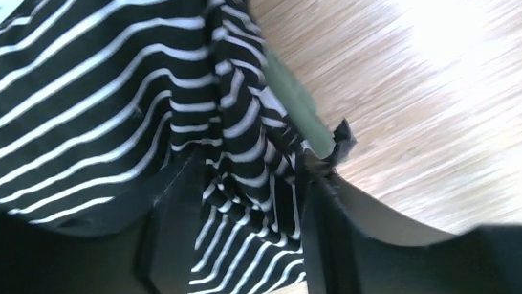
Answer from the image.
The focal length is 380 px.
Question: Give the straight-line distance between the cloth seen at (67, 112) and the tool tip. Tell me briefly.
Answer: Approximately 7.0 centimeters.

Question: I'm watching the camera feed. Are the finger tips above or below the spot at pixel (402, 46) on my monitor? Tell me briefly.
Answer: In the image, the finger tips are below the spot at pixel (402, 46).

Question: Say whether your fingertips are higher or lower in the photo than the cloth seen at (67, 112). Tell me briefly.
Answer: The fingertips are lower in the photo.

